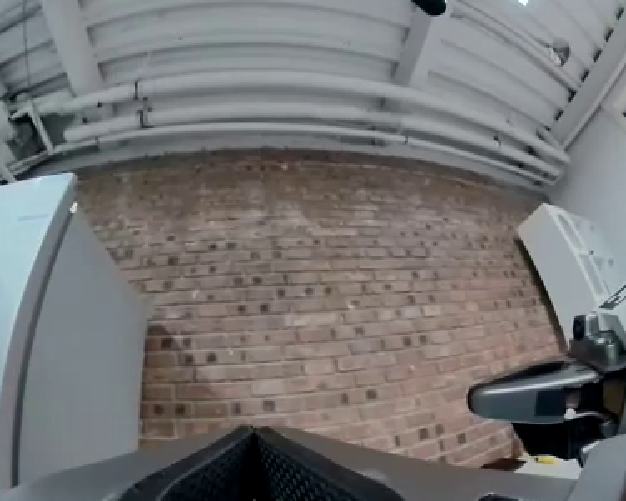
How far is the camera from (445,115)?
1518mm

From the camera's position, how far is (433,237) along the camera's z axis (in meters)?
1.32

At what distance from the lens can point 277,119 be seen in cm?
132.2

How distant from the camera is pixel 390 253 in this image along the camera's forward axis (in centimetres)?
117.6

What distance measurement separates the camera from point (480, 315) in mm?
1107

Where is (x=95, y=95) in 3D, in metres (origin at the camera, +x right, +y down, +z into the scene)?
(-0.980, -0.836, 0.882)

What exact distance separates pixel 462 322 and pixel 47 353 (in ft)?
4.46

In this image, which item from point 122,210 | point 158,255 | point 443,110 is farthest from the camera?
point 443,110

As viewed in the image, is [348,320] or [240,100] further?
[240,100]

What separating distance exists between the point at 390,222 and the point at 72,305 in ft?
4.26

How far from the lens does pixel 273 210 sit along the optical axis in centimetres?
117.7

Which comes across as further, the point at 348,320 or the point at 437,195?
the point at 437,195

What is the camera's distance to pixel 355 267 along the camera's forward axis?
108.6 centimetres

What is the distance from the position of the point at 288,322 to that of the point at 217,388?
1.123 feet

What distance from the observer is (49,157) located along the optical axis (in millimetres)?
1009

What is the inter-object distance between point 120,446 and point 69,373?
0.29 metres

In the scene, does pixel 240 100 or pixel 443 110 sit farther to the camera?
pixel 443 110

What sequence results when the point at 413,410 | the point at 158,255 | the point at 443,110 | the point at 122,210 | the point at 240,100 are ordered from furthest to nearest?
1. the point at 443,110
2. the point at 240,100
3. the point at 122,210
4. the point at 158,255
5. the point at 413,410

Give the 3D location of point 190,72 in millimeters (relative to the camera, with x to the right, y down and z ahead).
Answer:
(-523, -891, 1030)

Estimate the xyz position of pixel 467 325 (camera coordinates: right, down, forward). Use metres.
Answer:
(0.698, 0.300, 1.056)

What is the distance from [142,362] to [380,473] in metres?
0.80

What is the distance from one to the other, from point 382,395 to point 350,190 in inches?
39.10

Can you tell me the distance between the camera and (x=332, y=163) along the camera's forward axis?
1494 millimetres
